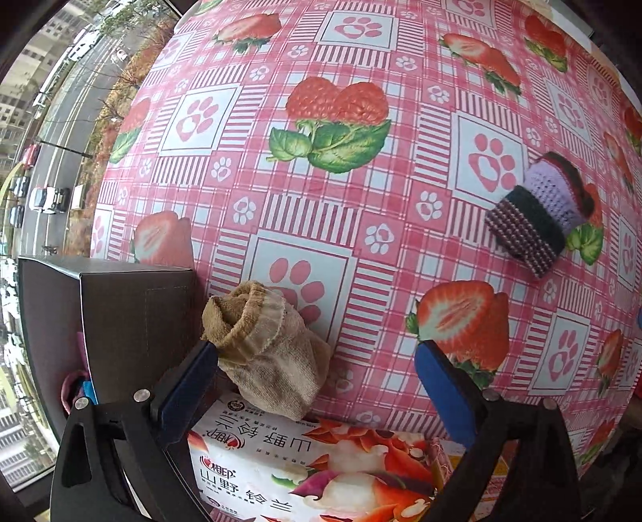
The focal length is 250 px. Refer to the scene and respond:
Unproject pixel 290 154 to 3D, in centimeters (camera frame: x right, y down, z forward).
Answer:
(-1.7, -8.3, 15.6)

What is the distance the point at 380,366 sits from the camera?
0.151m

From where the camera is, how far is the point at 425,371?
0.094 m

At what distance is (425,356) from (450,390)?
2.4cm

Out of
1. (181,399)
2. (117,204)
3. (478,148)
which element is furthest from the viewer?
(117,204)

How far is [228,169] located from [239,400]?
0.170 meters

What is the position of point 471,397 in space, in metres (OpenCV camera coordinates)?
(0.052, 0.041, 0.063)

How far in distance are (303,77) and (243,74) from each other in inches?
2.28

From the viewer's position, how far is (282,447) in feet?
0.390

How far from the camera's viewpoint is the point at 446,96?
13.4cm

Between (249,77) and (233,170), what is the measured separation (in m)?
0.095

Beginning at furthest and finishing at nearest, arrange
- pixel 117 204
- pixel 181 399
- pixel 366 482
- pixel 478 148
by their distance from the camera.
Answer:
1. pixel 117 204
2. pixel 478 148
3. pixel 366 482
4. pixel 181 399

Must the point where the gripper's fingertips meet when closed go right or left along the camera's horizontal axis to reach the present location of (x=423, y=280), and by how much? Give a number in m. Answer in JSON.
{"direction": "right", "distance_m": 0.068}

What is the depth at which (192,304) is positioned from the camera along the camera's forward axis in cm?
17.0

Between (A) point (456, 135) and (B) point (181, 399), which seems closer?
(B) point (181, 399)

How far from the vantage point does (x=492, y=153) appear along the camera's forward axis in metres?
0.131

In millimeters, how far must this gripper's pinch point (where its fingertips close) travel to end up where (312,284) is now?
38

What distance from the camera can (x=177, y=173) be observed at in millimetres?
171

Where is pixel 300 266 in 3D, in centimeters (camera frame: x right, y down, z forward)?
(-0.9, -0.5, 15.7)

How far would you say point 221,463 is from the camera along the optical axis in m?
0.104

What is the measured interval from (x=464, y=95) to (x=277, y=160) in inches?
6.31

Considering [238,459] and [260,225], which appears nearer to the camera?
[238,459]

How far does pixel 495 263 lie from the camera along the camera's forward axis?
0.135 m

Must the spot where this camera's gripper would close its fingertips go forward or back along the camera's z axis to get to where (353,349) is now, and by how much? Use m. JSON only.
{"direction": "forward", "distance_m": 0.023}

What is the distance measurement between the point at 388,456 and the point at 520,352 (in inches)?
4.85

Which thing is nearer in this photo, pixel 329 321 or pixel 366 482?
pixel 366 482

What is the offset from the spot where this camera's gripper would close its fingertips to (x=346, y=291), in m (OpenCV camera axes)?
(0.019, -0.024, 0.022)
